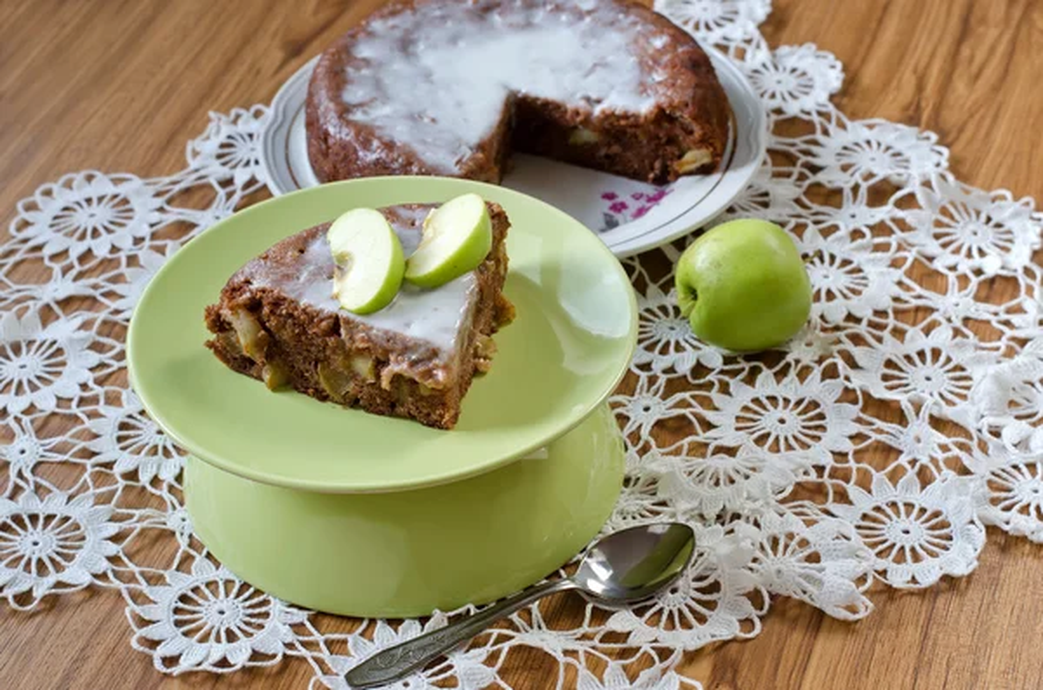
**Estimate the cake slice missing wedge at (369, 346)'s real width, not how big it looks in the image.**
0.072 m.

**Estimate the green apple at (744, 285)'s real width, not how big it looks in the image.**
0.061 m.

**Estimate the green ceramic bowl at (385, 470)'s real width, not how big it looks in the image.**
0.165 m.

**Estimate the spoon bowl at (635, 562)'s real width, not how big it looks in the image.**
0.027 m.

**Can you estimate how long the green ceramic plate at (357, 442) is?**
0.187 m.

